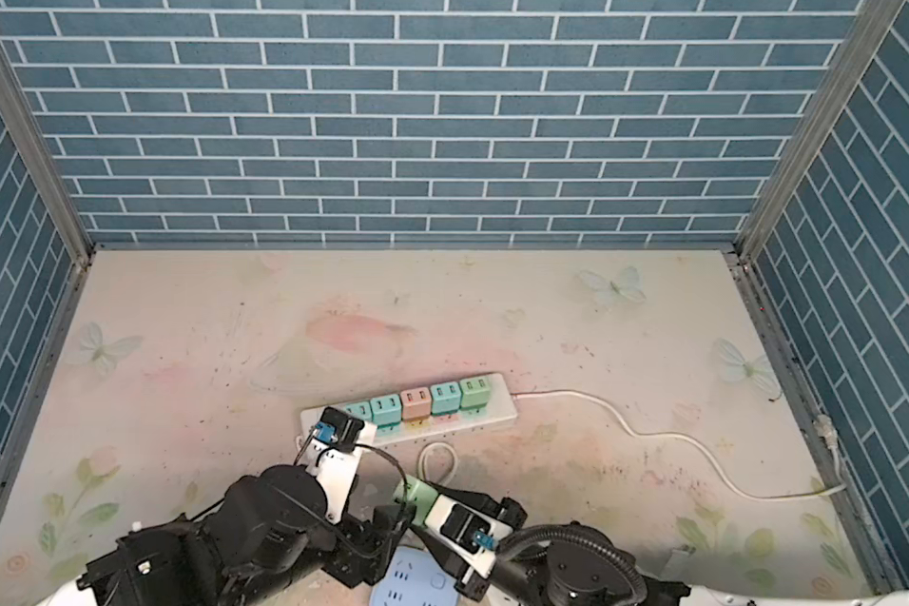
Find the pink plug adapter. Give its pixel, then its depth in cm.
(415, 403), 95.0 cm
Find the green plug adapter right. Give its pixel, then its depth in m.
(474, 393), 0.966 m
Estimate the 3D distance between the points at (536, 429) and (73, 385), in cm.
69.4
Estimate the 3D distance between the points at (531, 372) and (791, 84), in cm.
57.2
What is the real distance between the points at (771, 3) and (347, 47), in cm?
57.4
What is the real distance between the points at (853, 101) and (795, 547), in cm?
63.5
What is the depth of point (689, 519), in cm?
92.6
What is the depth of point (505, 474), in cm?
96.6
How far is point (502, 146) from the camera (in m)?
1.110
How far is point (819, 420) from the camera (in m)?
1.055
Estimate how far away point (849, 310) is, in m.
1.008
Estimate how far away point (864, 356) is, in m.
0.979
